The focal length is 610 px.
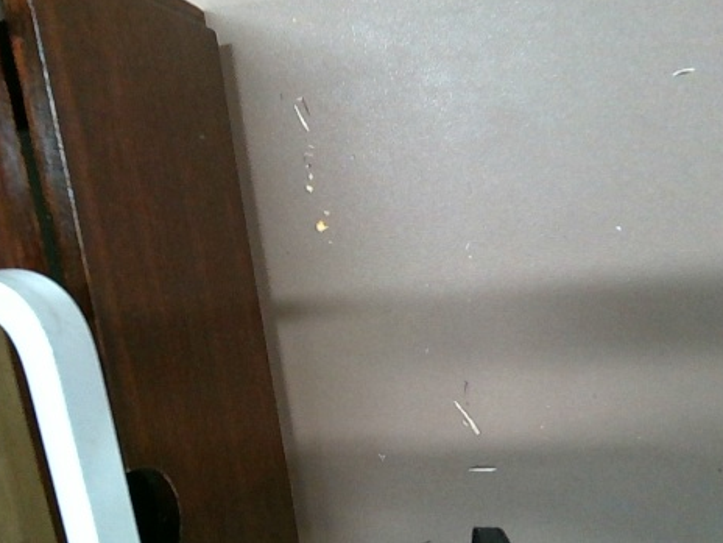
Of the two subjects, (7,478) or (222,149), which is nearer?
(7,478)

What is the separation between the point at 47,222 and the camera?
156 millimetres

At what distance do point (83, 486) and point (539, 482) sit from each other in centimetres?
19.4

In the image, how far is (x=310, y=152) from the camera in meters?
0.252

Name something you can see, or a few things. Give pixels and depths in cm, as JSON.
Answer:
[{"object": "handle", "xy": [66, 431], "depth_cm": 10.8}]

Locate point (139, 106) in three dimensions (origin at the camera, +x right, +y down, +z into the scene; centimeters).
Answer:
(-7.0, -5.2, 19.0)

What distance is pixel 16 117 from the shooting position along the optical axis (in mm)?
150

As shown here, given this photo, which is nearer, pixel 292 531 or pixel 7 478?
pixel 7 478

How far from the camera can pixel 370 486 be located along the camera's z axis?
0.269 meters

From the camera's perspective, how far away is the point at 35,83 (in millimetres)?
152

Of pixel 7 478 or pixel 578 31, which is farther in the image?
pixel 578 31

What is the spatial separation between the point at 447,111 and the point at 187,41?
0.100 metres

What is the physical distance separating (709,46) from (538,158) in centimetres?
6.3

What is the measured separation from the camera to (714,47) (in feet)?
0.686

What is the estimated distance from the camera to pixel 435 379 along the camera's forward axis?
253 mm

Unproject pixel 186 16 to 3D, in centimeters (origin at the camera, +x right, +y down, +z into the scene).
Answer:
(-6.8, -9.8, 23.6)

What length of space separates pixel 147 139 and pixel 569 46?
14.9 cm

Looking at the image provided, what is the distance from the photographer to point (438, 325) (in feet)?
0.818
